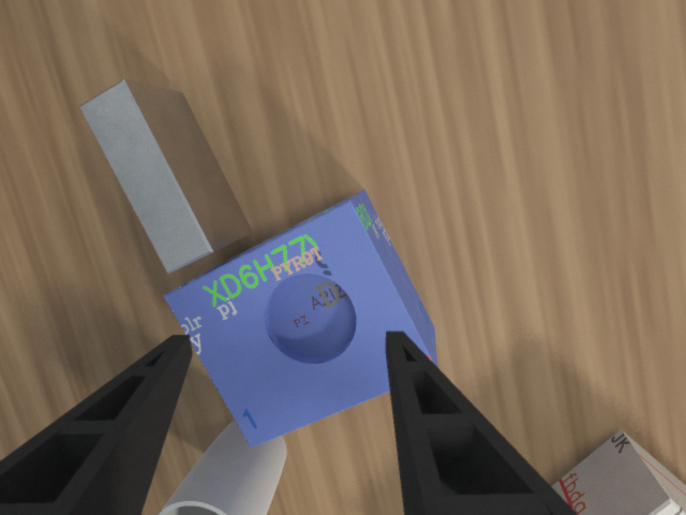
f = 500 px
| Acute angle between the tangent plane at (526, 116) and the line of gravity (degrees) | 90 |
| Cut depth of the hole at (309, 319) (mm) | 6 |
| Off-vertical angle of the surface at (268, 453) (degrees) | 3 |
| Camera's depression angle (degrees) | 75 |
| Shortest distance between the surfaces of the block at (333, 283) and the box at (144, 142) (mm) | 5 |
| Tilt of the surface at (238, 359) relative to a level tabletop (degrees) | 0 |
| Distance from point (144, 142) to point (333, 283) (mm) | 73 |
